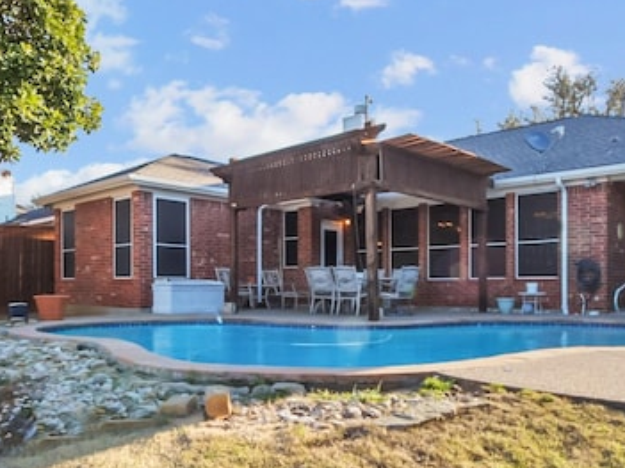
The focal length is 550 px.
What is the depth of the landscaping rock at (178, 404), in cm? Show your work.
Edge pixels: (160, 405), (197, 405)
True span ~ 22.0 cm
Span in pixels = 197 - 160 = 37 px
Depth = focal length * true span / span in pixels = 550 * 22.0 / 37 = 327.0 cm
